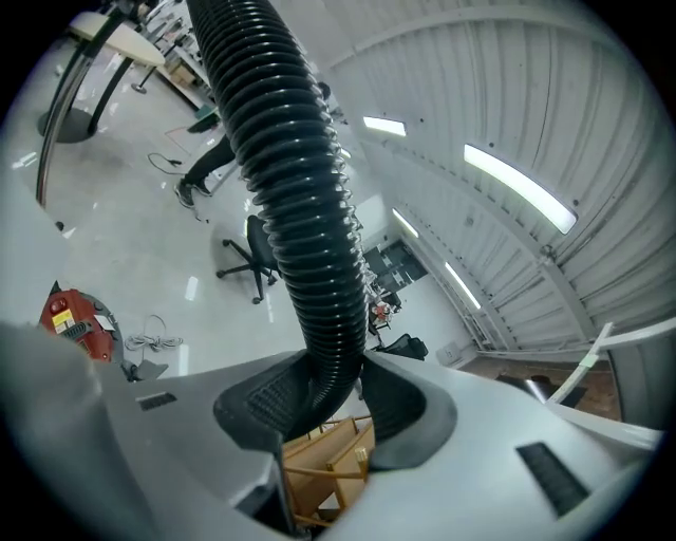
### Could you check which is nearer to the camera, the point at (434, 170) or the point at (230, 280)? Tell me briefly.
The closer one is the point at (230, 280).

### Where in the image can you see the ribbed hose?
(301, 210)

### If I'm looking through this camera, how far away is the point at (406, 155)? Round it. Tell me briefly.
The point at (406, 155) sits about 246 cm away.

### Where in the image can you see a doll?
I can't answer that: there isn't a doll in the photo.

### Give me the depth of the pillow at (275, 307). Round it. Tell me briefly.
This image doesn't seem to have a pillow in it.

